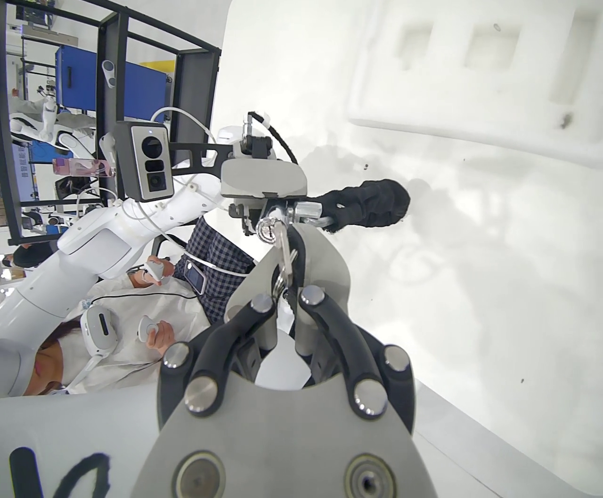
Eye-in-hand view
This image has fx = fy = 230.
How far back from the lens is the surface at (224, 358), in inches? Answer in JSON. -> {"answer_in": 2.6}
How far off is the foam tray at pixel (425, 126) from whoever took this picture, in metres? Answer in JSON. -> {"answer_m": 0.282}
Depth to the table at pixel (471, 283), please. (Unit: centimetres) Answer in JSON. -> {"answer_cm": 30.6}
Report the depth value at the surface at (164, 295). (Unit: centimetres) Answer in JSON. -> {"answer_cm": 82.0}
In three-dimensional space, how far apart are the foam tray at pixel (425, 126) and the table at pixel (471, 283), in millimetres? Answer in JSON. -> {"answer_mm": 224}
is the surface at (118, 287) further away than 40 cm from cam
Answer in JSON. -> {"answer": true}
